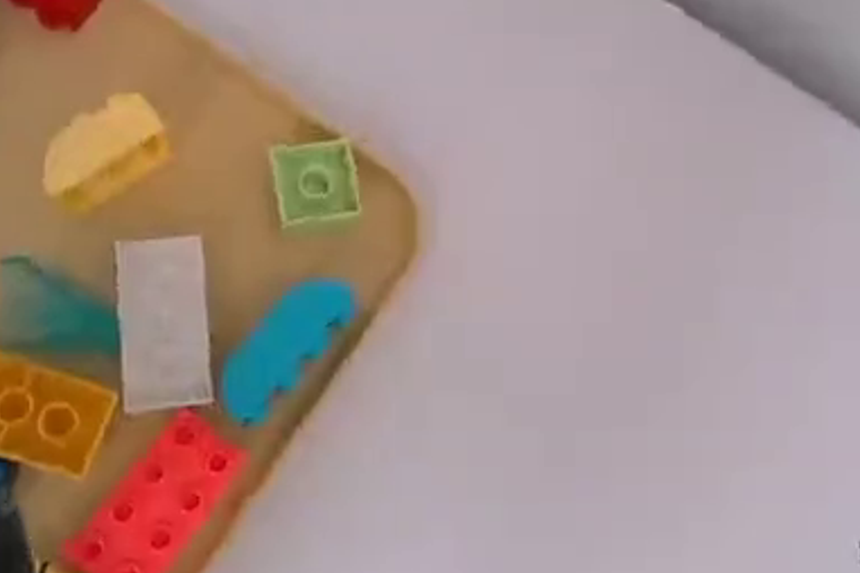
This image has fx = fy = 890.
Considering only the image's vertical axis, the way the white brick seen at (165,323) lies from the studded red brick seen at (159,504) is up.
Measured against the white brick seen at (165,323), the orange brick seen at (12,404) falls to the left in the image.
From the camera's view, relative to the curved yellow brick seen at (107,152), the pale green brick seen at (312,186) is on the right.
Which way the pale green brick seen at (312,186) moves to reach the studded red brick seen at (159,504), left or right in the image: left.
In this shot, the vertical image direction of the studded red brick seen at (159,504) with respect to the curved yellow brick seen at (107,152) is down.
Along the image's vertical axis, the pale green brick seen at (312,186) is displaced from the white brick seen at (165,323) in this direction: up.
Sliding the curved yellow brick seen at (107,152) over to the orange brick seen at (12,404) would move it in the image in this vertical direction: down.
